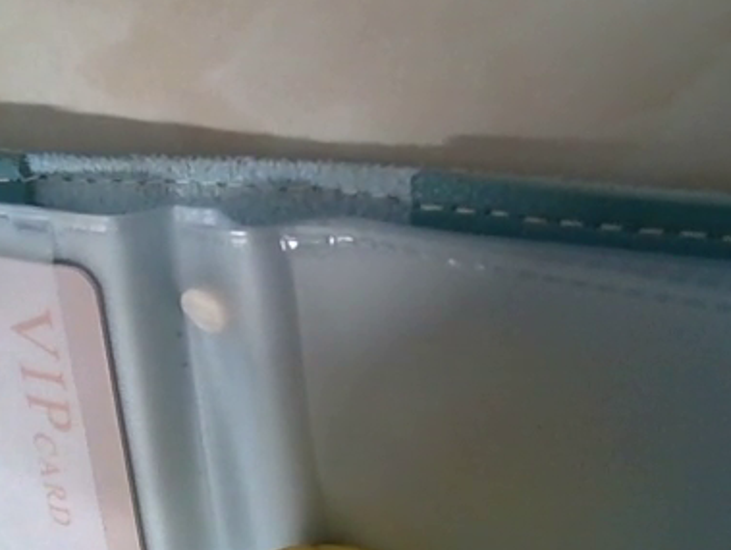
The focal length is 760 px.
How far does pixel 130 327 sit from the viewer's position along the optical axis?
7.8 centimetres

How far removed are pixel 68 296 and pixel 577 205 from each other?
52 mm

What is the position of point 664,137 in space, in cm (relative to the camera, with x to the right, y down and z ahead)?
(2.4, -1.1, 6.2)

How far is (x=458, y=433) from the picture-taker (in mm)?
75

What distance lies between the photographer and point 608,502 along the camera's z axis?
0.237 ft

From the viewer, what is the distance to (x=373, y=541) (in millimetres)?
84

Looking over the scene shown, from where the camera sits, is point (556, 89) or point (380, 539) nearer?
point (556, 89)

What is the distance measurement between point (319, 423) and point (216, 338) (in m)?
0.014

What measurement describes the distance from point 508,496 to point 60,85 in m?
0.064

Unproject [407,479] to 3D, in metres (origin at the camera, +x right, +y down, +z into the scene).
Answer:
(0.004, 0.021, 0.079)

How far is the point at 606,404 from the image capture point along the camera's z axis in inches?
2.70

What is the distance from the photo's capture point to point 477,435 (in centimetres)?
7.4

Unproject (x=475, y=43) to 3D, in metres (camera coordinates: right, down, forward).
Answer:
(0.009, -0.019, 0.065)

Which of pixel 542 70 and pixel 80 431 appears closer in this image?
pixel 542 70

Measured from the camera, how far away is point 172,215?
0.250ft

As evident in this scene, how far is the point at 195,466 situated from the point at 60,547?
2.6 cm

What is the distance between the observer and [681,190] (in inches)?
2.49

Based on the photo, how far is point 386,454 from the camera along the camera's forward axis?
0.259 ft

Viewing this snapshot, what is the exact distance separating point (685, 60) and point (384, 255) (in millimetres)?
29

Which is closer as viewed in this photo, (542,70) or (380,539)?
(542,70)
